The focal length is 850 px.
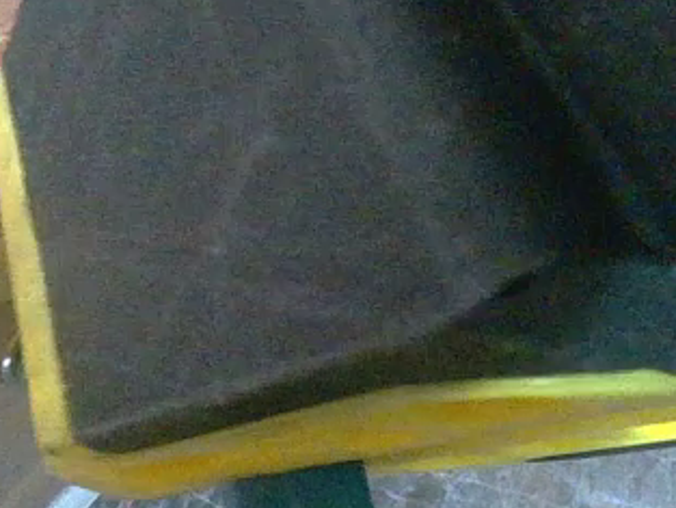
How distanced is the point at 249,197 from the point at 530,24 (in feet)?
0.048

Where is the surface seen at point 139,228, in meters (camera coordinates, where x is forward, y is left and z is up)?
(0.047, 0.011, 0.001)

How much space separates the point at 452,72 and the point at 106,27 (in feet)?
0.088

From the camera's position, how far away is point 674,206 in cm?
3.4

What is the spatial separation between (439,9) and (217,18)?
0.014 metres

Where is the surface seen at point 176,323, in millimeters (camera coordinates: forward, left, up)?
(44, 8, -4)

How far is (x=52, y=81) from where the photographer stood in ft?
0.190

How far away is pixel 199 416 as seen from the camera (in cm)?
4.3

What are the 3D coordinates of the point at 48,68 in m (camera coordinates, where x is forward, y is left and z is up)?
(0.058, 0.020, 0.013)

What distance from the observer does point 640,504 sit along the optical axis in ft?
0.497

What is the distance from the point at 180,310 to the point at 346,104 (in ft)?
0.046

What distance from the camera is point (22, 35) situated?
0.062 m

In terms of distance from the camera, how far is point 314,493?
61 millimetres

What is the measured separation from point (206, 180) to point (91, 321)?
13 mm

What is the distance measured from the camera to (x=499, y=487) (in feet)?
0.497

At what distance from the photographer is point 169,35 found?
0.158 ft

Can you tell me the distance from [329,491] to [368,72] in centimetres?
3.5

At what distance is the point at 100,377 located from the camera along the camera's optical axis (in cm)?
4.8
